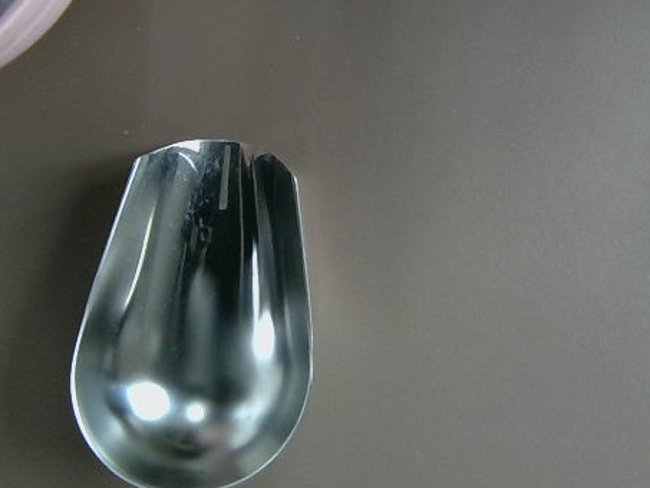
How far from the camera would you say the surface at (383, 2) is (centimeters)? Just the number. 30.4
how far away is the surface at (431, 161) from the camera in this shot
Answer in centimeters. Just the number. 31.3
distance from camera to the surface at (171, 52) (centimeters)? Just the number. 30.7
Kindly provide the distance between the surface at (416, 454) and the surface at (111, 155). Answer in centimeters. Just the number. 20.5
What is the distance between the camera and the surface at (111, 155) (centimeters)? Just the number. 31.3
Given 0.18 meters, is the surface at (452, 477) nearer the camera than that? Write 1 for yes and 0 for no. 0
